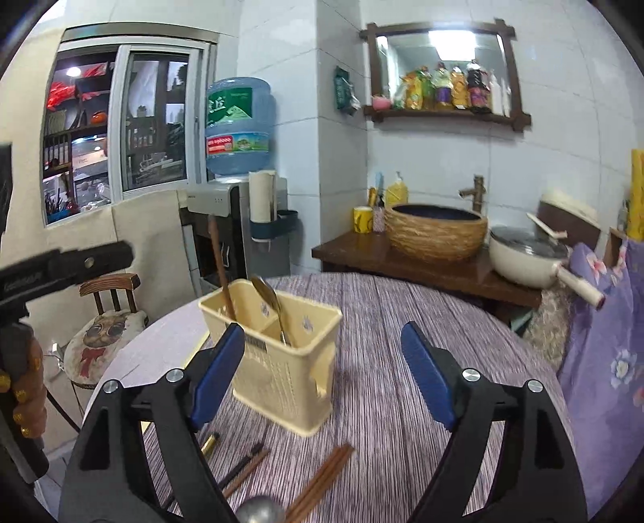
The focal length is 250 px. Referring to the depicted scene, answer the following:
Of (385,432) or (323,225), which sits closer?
(385,432)

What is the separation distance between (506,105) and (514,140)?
0.157 metres

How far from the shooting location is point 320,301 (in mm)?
534

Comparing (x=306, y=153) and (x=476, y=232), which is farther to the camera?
(x=306, y=153)

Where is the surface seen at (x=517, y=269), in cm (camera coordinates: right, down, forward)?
(52.5, 2.6, 51.5)

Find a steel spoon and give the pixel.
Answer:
(260, 511)

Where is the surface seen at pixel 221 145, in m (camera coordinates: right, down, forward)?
(-0.355, -0.401, 0.754)

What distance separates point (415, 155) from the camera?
38.95 inches

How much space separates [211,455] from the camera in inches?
7.81

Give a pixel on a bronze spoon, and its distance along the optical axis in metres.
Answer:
(271, 303), 0.258 metres

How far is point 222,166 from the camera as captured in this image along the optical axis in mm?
810

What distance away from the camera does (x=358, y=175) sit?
42.62 inches

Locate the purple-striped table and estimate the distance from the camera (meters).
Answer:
(376, 349), 0.383 meters

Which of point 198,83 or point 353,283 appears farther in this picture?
point 198,83

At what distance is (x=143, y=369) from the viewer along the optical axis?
0.308m

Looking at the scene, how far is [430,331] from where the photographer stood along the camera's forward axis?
0.420m

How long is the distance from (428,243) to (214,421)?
67.6cm

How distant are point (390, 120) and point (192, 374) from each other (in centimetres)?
121.1

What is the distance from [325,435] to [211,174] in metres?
1.112

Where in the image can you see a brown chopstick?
[220, 270]

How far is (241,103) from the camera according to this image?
2.319 ft
